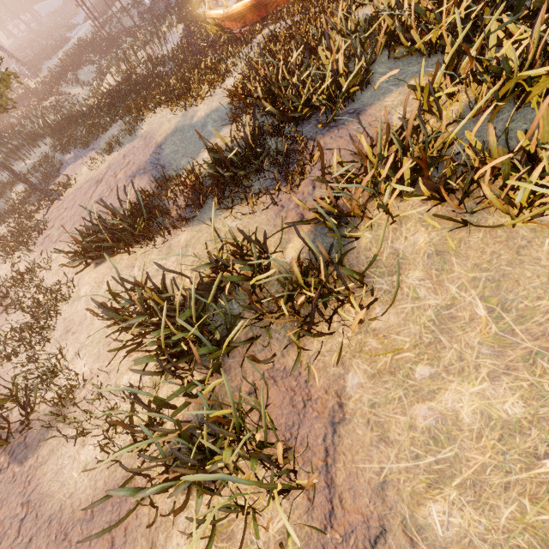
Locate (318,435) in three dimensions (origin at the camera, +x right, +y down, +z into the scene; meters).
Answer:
(0.55, 2.00, 3.41)

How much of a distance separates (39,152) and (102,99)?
5.27 meters

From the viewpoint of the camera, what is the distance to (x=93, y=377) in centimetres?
545

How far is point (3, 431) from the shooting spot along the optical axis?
5156 mm

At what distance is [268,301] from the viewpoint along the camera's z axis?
4.47 m

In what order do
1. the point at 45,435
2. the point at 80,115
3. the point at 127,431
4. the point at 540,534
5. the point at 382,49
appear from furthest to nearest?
the point at 80,115 → the point at 382,49 → the point at 45,435 → the point at 127,431 → the point at 540,534

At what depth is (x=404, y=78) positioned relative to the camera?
228 inches

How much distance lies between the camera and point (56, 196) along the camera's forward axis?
1117cm

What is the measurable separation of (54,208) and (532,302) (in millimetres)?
14247

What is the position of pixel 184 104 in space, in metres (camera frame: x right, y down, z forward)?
(-3.13, -5.94, 9.58)

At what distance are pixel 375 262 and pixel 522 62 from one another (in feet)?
12.0

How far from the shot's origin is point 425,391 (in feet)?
10.5

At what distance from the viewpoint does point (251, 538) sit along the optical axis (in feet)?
10.2

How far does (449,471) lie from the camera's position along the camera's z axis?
278 centimetres

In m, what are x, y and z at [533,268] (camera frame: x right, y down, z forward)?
(3.13, -0.08, 3.31)

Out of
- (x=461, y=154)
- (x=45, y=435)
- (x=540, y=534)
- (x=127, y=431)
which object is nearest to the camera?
(x=540, y=534)

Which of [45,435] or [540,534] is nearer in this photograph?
[540,534]

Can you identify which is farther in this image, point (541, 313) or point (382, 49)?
point (382, 49)

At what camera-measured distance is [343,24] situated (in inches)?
270

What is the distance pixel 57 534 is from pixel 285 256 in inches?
206

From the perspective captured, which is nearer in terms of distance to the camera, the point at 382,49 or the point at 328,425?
the point at 328,425

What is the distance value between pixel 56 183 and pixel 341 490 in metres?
14.6

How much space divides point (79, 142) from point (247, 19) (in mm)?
10063
